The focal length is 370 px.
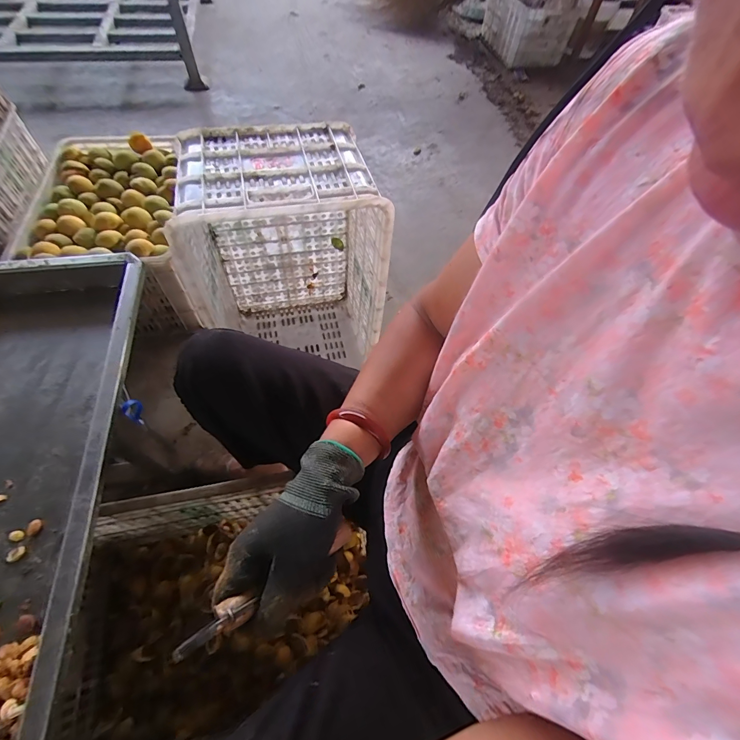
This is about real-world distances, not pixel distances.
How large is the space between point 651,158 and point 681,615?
20.9cm

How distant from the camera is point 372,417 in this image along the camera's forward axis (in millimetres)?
343

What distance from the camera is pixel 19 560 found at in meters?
0.410

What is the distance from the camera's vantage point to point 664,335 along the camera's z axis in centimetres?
16.8

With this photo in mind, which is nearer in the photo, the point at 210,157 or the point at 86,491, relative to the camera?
the point at 86,491

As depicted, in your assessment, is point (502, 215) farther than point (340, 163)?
No

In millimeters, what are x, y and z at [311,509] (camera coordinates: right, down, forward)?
(-45, 106, 284)

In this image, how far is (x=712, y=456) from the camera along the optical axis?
152mm

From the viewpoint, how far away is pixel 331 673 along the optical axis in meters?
0.386

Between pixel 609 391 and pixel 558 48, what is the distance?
7.894 ft

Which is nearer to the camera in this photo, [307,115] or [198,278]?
[198,278]

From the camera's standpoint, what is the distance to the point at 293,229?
88.1cm

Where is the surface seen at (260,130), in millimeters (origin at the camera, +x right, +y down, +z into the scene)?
(-202, -440, 686)

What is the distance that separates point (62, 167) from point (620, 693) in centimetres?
140.7

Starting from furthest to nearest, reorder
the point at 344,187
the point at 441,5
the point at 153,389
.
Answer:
the point at 441,5 → the point at 153,389 → the point at 344,187

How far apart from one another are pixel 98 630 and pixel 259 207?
2.531ft

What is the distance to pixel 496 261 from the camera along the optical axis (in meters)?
0.271

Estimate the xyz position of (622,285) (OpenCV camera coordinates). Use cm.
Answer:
(12.8, -4.3, 18.9)

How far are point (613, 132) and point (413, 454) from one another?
30.8 centimetres

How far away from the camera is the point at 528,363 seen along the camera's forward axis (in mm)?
248

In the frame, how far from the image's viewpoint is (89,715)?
60.8 cm

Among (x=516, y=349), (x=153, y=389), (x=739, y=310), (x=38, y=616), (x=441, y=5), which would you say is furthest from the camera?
(x=441, y=5)

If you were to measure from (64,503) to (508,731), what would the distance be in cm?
50.3
